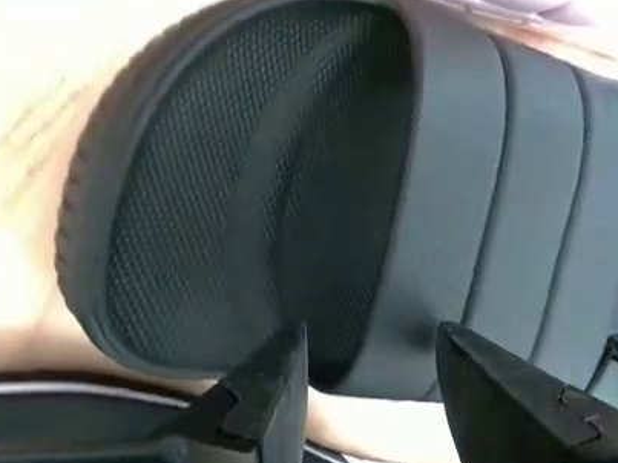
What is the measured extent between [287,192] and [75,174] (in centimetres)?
4.7

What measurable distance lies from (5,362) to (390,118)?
10.5 cm

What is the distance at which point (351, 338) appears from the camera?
0.363ft

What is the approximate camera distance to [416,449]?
0.199m

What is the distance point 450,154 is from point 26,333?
0.346ft

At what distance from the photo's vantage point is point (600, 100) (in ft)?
0.418

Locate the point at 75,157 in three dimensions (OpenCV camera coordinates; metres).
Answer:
(-0.051, -0.016, 0.112)

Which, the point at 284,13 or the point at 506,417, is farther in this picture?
the point at 284,13

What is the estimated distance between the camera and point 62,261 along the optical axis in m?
0.112

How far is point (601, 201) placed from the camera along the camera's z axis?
12.8cm

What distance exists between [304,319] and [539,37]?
13.7cm

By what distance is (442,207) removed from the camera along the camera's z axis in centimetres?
11.0

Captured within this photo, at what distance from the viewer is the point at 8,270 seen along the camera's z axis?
0.368 ft

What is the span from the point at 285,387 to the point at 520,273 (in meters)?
0.076

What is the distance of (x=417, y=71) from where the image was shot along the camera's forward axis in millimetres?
106

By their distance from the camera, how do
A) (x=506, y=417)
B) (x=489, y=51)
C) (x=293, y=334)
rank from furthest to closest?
1. (x=489, y=51)
2. (x=293, y=334)
3. (x=506, y=417)

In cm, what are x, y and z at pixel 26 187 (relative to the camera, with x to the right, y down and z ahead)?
(-6.1, -0.9, 11.1)

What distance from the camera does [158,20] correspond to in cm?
11.6

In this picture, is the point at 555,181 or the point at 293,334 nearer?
the point at 293,334

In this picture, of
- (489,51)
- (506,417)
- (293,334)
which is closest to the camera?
(506,417)

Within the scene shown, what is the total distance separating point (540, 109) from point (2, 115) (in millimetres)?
121

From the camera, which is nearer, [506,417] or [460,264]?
[506,417]

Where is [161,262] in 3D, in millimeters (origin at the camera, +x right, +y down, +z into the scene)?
(-32, 7, 110)
